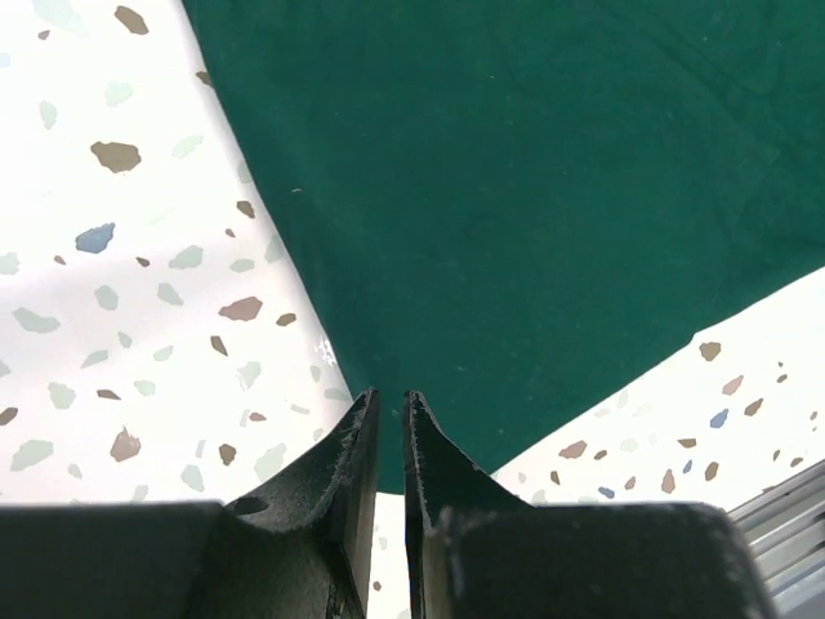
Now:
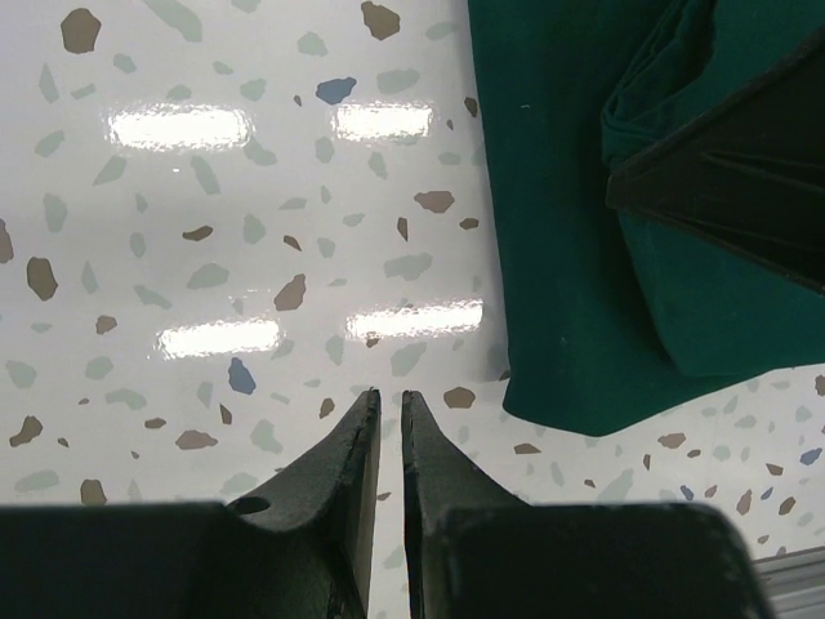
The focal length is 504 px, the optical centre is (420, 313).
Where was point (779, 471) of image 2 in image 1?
[692, 442]
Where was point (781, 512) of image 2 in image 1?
[708, 478]
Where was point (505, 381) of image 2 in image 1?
hidden
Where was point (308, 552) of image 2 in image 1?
on the gripper
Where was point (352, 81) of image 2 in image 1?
[111, 225]
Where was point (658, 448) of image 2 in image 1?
[561, 462]
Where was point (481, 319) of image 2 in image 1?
[333, 403]
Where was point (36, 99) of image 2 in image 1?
out of view
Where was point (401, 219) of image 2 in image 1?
[214, 338]
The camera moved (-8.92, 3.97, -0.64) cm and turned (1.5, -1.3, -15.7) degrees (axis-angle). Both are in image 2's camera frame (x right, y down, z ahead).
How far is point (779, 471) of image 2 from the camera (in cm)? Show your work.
Match in image 1: (692, 442)
Lens distortion: small
With the camera's turn undone = (692, 442) rotated by (-1.5, 1.3, 15.7) degrees = (661, 530)
Shift in x = 661 - 779 = -118 px
Pixels from centre = 661 - 420 = 241 px
Depth = (focal length × move right - pixels from centre × move ahead) / shift = (504 × (-8.92) - 241 × (-0.64)) / (-118) = (-4495.68 - (-154.24)) / (-118) = -4341.44 / (-118) = 36.8 cm
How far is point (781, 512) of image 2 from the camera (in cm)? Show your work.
Match in image 1: (708, 478)
Lens distortion: small
With the camera's turn undone = (708, 478) rotated by (-1.5, 1.3, 15.7) degrees = (668, 570)
Shift in x = 668 - 781 = -113 px
Pixels from centre = 668 - 420 = 248 px
Depth = (focal length × move right - pixels from centre × move ahead) / shift = (504 × (-8.92) - 248 × (-0.64)) / (-113) = (-4495.68 - (-158.72)) / (-113) = -4336.96 / (-113) = 38.4 cm
